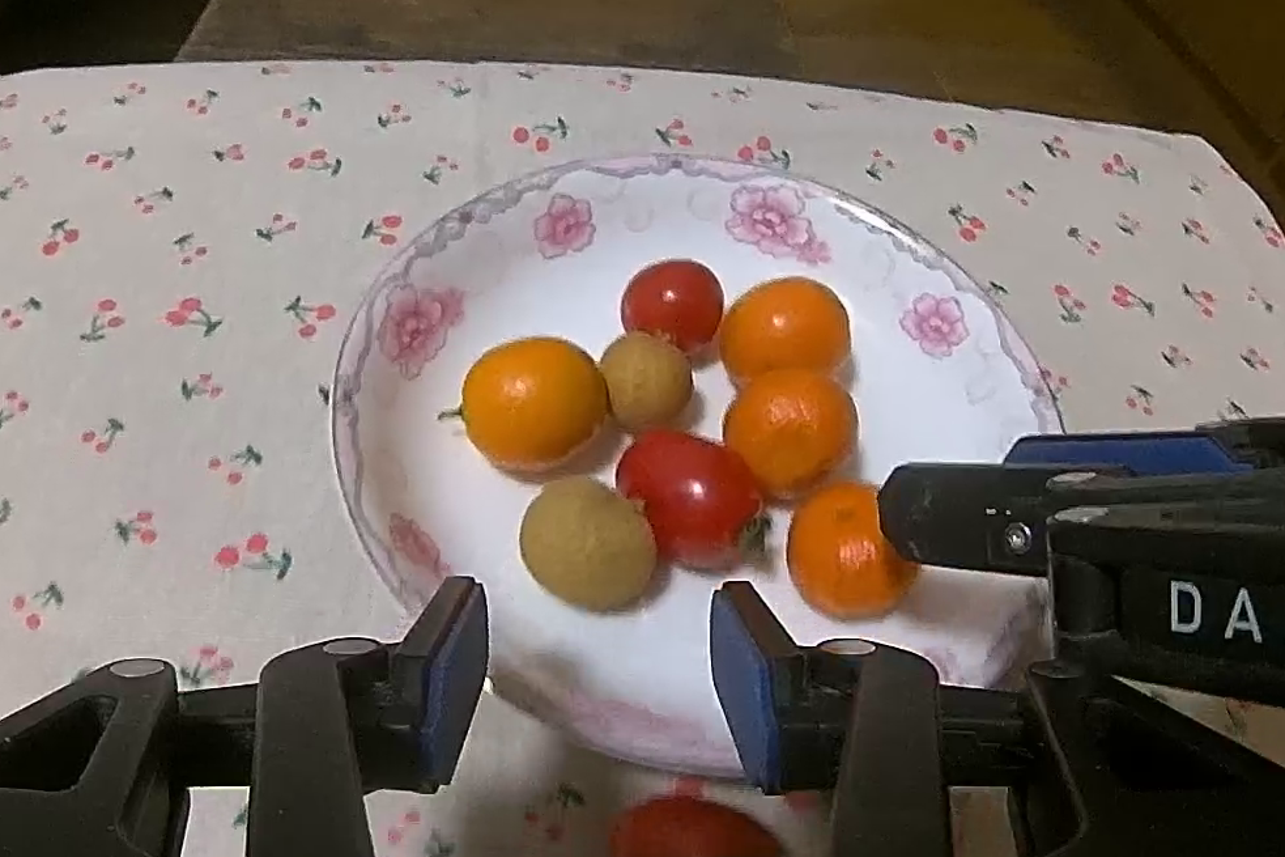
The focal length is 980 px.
How wide is the red tomato near (698, 496), so I know how far to open the claw, in centimetres? No need to be exact. Answer in JSON. Answer: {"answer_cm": 3}
How much jaw opening does the tan round fruit near (590, 548) require, in centimetres? No need to be exact. Answer in JSON. Answer: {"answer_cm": 3}
Length of the red tomato near (698, 496) (longest side), in centimetres? No need to be exact. Answer in JSON. Answer: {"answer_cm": 4}
